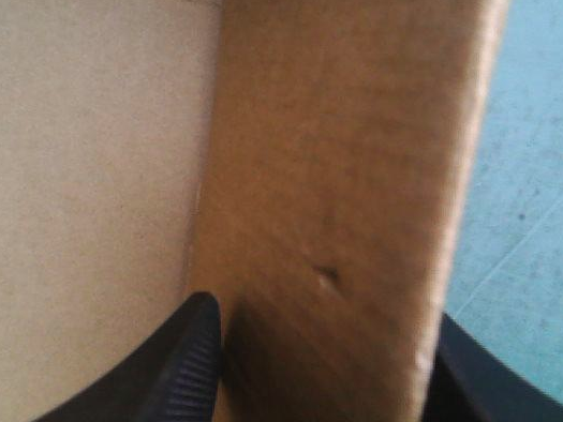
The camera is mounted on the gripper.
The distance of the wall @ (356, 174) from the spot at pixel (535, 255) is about 4.5 in.
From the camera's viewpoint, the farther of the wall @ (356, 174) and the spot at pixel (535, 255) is the spot at pixel (535, 255).
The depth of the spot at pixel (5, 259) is 6.8 in.
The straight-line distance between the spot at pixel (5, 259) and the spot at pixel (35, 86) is 2.2 in.
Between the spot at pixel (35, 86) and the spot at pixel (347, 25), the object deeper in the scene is the spot at pixel (35, 86).
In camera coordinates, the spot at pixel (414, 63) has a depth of 3.1 in.
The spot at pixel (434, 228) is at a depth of 2.9 in.
